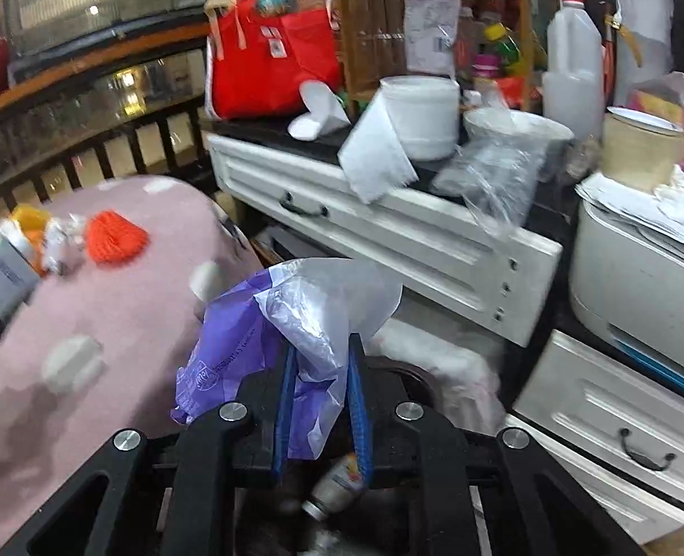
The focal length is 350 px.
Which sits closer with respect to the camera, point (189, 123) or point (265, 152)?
point (265, 152)

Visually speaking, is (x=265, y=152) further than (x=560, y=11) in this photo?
Yes

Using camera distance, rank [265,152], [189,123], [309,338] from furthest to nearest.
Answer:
[189,123]
[265,152]
[309,338]

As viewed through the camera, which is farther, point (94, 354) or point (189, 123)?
point (189, 123)

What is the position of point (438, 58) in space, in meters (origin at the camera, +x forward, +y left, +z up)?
(0.476, -0.164, 0.357)

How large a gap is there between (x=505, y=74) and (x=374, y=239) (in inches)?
15.00

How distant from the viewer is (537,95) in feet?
1.268

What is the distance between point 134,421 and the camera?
0.198 metres

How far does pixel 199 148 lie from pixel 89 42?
33.42 inches

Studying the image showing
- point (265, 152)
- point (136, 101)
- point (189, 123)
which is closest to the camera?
point (265, 152)

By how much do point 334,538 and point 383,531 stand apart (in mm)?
79

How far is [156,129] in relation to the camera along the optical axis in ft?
3.794

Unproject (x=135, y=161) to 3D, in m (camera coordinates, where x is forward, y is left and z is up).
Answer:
(1.153, 0.816, 0.457)

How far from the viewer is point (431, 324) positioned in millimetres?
552

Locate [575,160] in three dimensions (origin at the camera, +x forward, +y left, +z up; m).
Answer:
(0.283, -0.241, 0.115)

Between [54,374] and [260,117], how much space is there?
60.1cm

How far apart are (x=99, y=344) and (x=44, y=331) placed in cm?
9.5

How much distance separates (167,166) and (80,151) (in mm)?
389

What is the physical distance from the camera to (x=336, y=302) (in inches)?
4.92

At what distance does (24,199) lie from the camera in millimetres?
872

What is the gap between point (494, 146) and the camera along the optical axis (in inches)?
11.59

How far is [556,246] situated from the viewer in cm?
30.0

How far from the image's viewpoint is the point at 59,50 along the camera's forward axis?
45.5 cm
